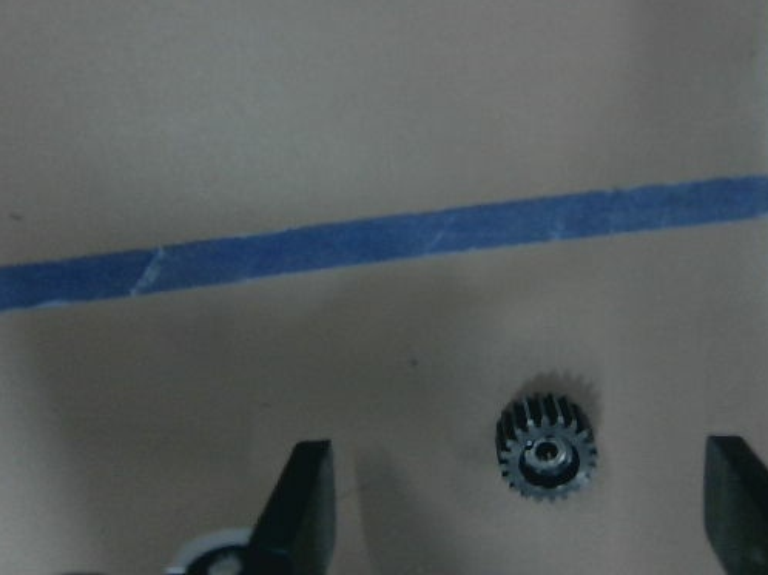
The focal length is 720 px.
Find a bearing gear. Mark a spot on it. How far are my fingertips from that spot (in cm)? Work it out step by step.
Where the fingertips would meet: at (516, 464), depth ≈ 16.0 cm
Bearing gear: at (546, 452), depth ≈ 16.4 cm
Ahead = object depth - fingertip depth = 16.4 - 16.0 = 0.4 cm
Right of the fingertips ≈ 0.7 cm
Down from the fingertips ≈ -0.1 cm
Straight-line distance = sqrt(ahead^2 + right^2 + down^2) = sqrt(0.4^2 + 0.7^2 + (-0.1)^2) = 0.8 cm
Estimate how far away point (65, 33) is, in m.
0.141
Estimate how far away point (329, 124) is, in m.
0.147
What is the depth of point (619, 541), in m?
0.173
